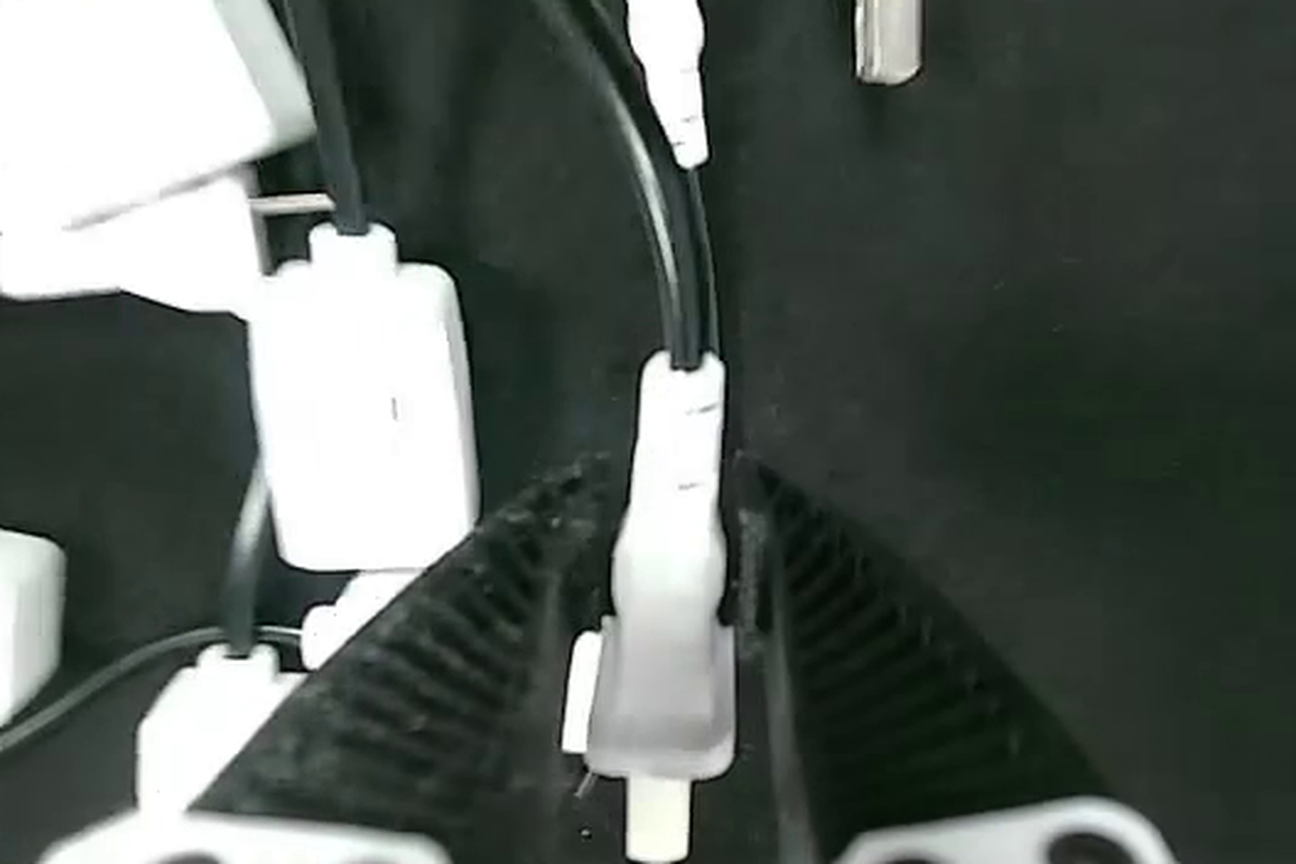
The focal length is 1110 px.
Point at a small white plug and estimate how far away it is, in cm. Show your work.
Location: (217, 703)
Edge pixels: (135, 793), (266, 647)
Span in pixels = sqrt((266 - 135)^2 + (793 - 647)^2) = 196 px
Actual span: about 3.4 cm
Depth = focal length * actual span / span in pixels = 1110 * 3.4 / 196 = 19.3 cm
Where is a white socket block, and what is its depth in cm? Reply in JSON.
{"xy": [15, 575], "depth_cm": 19.4}
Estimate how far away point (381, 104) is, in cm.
17.4
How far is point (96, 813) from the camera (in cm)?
21.7
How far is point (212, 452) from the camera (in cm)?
19.2
